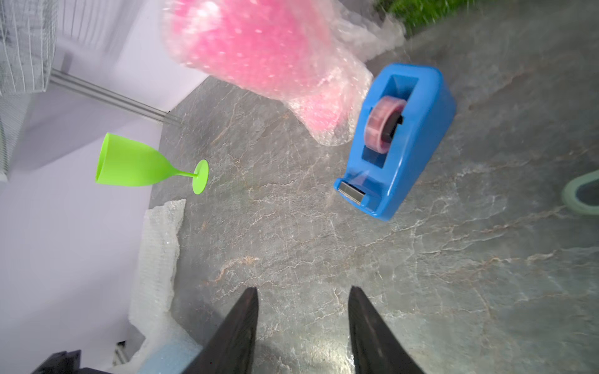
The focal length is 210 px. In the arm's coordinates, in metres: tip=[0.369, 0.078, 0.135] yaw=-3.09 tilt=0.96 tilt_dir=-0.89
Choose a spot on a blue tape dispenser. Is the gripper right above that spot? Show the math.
Blue tape dispenser: at (408, 107)
Where the gripper would land: (393, 273)
Error right in the image ~ 0.040 m
Error up in the image ~ 0.114 m
Image right, in the arm's axes = (cos(yaw), sin(yaw)) = (cos(-3.09), sin(-3.09)) = (-0.999, -0.052)
Image up, in the arm's axes = (-sin(yaw), cos(yaw)) = (0.052, -0.999)
Move = error right * image right + error up * image up = 0.040 * (-0.999, -0.052) + 0.114 * (0.052, -0.999) = (-0.034, -0.116) m
Target = tip + move = (0.369, 0.078) + (-0.034, -0.116) = (0.335, -0.038) m
Distance to move = sqrt((-0.034)**2 + (-0.116)**2) = 0.121 m
Lined up (within 0.02 m)? 0.121 >= 0.02, so no
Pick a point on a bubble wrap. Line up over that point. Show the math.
Bubble wrap: at (275, 47)
Where the gripper would land: (393, 273)
Error right in the image ~ -0.018 m
Error up in the image ~ 0.140 m
Image right, in the arm's axes = (cos(yaw), sin(yaw)) = (cos(-3.09), sin(-3.09)) = (-0.999, -0.052)
Image up, in the arm's axes = (-sin(yaw), cos(yaw)) = (0.052, -0.999)
Move = error right * image right + error up * image up = -0.018 * (-0.999, -0.052) + 0.140 * (0.052, -0.999) = (0.025, -0.139) m
Target = tip + move = (0.369, 0.078) + (0.025, -0.139) = (0.394, -0.061) m
Distance to move = sqrt(0.025**2 + (-0.139)**2) = 0.141 m
Already lined up (within 0.02 m)? 0.141 >= 0.02, so no
